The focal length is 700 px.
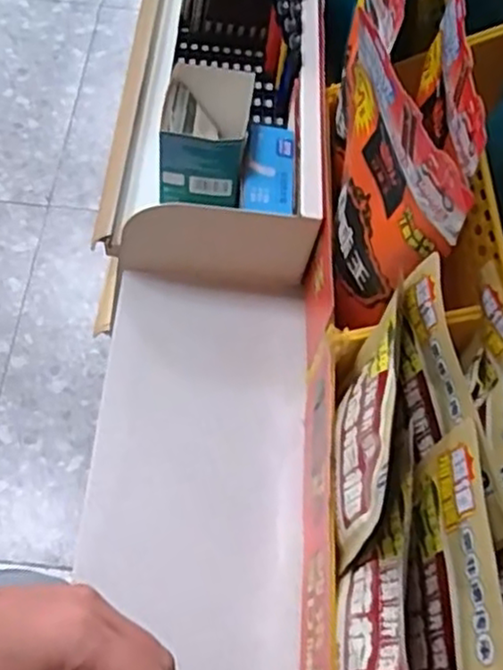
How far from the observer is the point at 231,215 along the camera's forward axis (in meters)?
0.541

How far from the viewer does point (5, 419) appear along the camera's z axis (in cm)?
134.5

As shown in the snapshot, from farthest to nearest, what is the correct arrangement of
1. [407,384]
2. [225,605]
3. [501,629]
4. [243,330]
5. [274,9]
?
[274,9] → [243,330] → [225,605] → [407,384] → [501,629]

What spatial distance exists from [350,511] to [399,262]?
0.146 metres

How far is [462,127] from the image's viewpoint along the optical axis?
402mm

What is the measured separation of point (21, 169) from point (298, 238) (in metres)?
1.295

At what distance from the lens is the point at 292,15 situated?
0.645 metres

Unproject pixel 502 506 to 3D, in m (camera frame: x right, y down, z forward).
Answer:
(0.113, 0.076, 0.337)

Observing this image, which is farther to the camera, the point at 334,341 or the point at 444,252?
the point at 334,341

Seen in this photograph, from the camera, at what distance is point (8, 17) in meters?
1.947

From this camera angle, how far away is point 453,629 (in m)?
0.334

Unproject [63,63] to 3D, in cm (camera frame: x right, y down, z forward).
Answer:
(-53.0, -76.6, 187.3)

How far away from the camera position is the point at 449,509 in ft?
1.153

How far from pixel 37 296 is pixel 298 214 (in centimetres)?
107.7

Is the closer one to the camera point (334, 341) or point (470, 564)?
point (470, 564)

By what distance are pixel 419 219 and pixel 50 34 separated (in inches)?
73.48

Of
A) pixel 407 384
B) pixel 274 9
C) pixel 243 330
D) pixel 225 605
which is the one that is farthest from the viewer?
pixel 274 9

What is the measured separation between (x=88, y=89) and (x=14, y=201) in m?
0.446

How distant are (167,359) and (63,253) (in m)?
1.073

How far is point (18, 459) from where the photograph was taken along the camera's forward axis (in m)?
1.317

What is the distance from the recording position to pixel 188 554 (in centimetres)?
50.6

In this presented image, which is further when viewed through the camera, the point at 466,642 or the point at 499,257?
the point at 499,257

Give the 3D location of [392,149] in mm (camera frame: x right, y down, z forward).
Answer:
(82, -110, 407)
